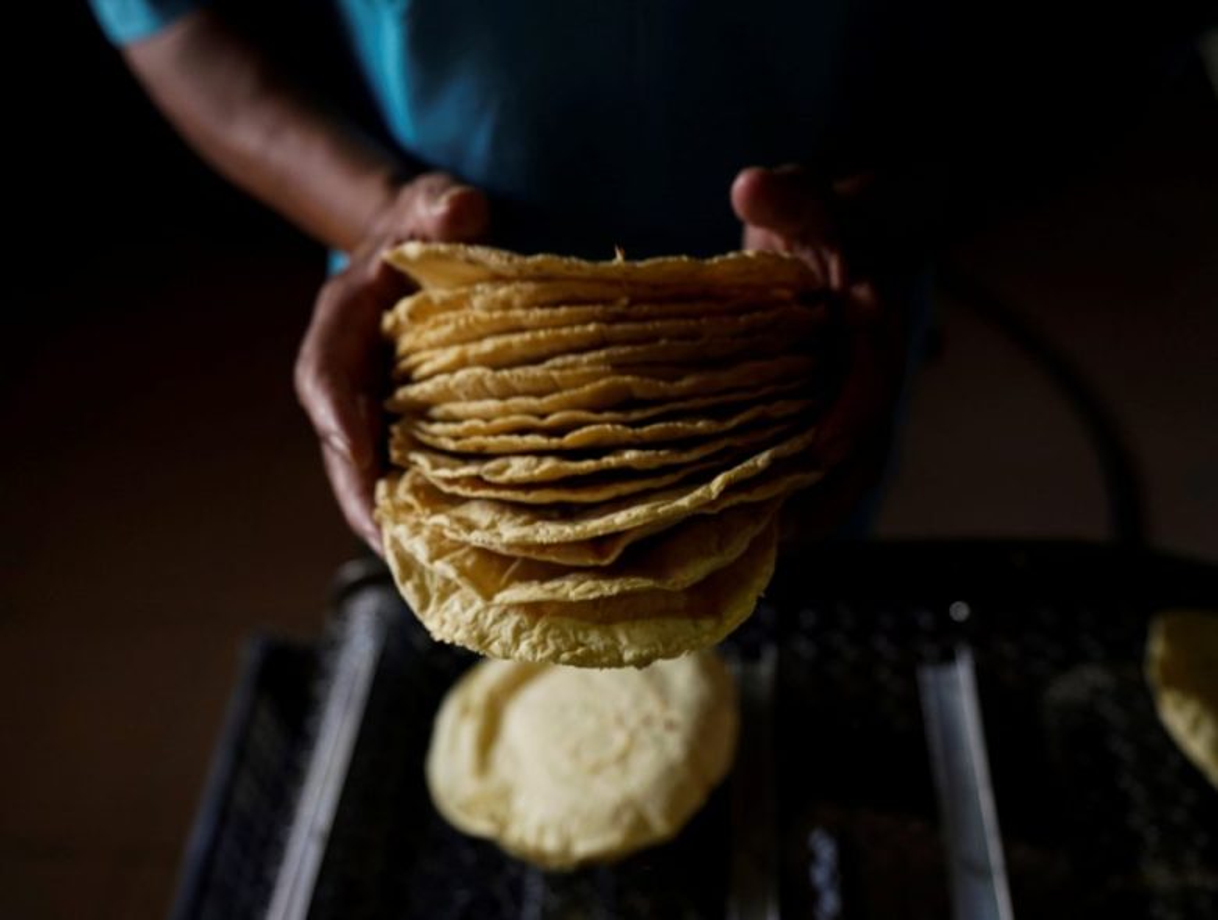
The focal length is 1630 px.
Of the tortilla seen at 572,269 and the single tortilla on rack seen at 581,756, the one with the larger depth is the single tortilla on rack.
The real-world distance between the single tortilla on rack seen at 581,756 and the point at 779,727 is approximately 9.6 centimetres.
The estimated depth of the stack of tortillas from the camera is 50.9 centimetres.
